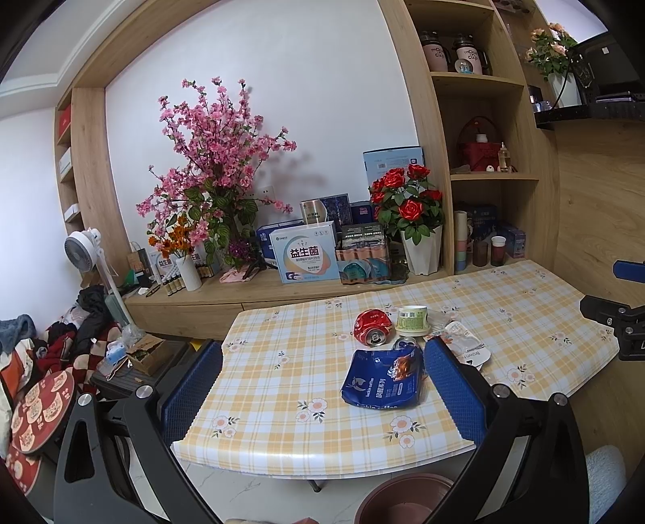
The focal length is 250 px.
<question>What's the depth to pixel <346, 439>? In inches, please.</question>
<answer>14.2 in</answer>
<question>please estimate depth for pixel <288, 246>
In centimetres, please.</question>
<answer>104.0 cm</answer>
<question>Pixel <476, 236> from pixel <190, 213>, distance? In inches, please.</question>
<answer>54.7 in</answer>
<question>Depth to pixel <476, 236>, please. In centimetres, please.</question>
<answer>103.0 cm</answer>
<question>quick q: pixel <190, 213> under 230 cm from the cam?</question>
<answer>yes</answer>
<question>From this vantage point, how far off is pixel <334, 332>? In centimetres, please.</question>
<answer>67.1 cm</answer>
